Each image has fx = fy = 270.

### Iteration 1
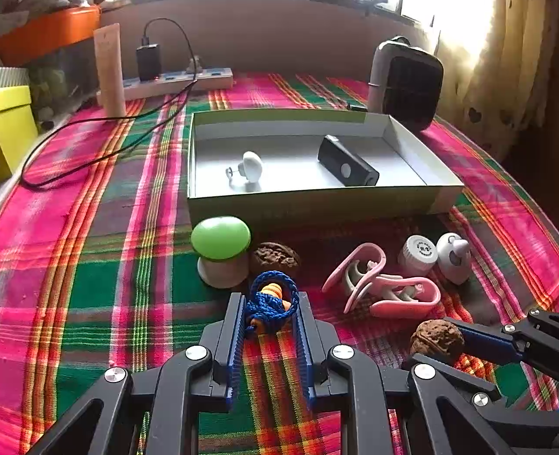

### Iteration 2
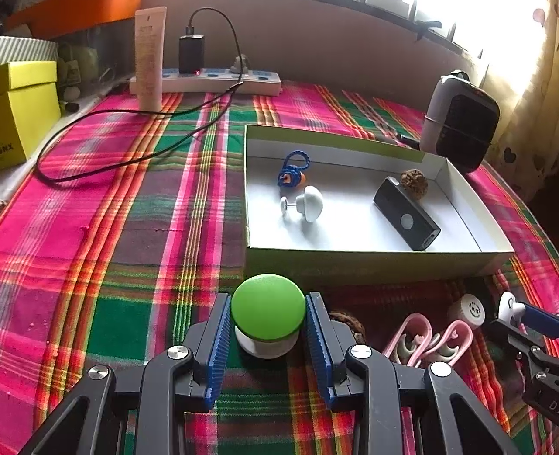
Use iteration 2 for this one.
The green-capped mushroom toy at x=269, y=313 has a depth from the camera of 4.3 in.
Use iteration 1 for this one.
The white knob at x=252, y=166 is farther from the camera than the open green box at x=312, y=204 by 1.2 in.
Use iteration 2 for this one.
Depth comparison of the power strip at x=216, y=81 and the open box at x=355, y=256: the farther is the power strip.
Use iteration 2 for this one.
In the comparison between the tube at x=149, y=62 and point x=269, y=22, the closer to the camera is the tube at x=149, y=62.
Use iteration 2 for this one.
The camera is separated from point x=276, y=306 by 4.4 in.
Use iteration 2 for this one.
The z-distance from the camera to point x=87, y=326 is 4.6 in.
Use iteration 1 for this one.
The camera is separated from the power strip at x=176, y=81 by 15.3 in.
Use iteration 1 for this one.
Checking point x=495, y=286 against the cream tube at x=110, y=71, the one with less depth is point x=495, y=286.
